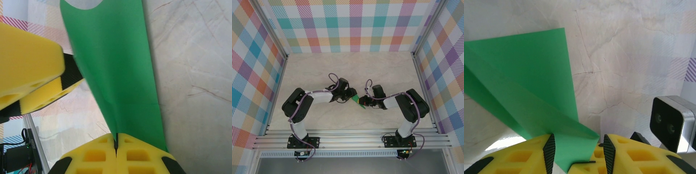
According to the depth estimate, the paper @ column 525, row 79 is 95 millimeters from the camera.
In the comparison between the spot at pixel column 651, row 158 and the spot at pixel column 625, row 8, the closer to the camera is the spot at pixel column 651, row 158.
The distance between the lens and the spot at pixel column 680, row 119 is 116 millimeters.
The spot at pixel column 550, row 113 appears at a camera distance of 110 millimeters.
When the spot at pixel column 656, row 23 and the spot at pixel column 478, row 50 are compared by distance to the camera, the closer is the spot at pixel column 478, row 50.
